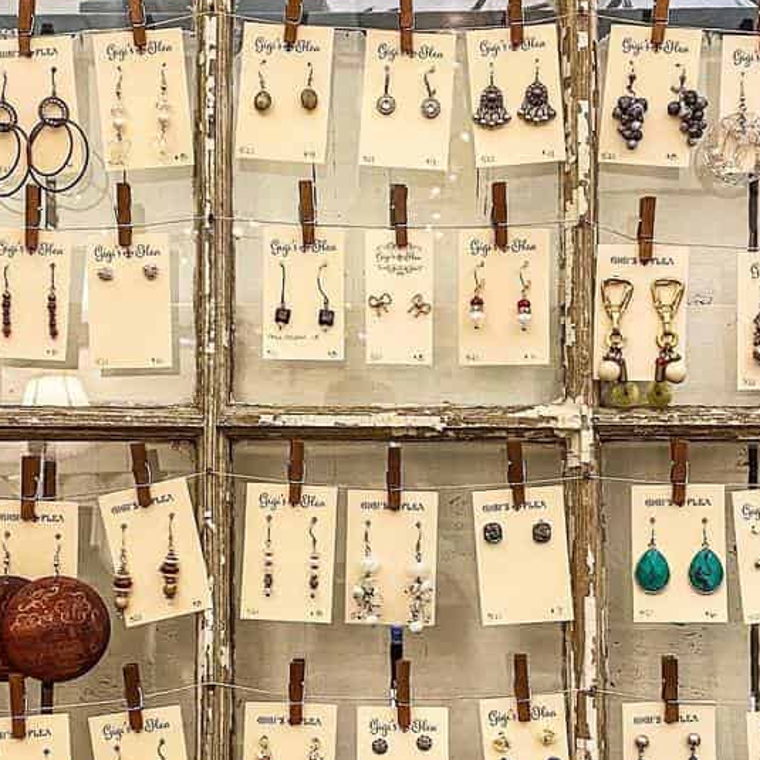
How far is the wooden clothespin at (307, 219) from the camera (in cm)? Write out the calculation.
Edges: (306, 178), (307, 250)
Physical size ~ 6.5 cm
Apparent size = sqrt((307 - 306)**2 + (250 - 178)**2) = 72 px
Focal length ~ 1440 px
Depth = focal length * physical size / apparent size = 1440 * 6.5 / 72 = 130.0 cm
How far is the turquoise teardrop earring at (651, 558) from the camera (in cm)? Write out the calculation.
Edges: (653, 519), (652, 595)
Physical size ~ 6.9 cm
Apparent size = sqrt((653 - 652)**2 + (595 - 519)**2) = 76 px
Depth = focal length * physical size / apparent size = 1440 * 6.9 / 76 = 130.7 cm
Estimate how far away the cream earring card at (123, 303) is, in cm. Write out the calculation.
Edges: (136, 236), (138, 373)
Physical size ~ 12.5 cm
Apparent size = sqrt((138 - 136)**2 + (373 - 236)**2) = 137 px
Depth = focal length * physical size / apparent size = 1440 * 12.5 / 137 = 131.4 cm
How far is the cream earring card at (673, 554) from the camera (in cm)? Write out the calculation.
Edges: (686, 485), (685, 624)
Physical size ~ 12.5 cm
Apparent size = sqrt((686 - 685)**2 + (624 - 485)**2) = 139 px
Depth = focal length * physical size / apparent size = 1440 * 12.5 / 139 = 129.5 cm
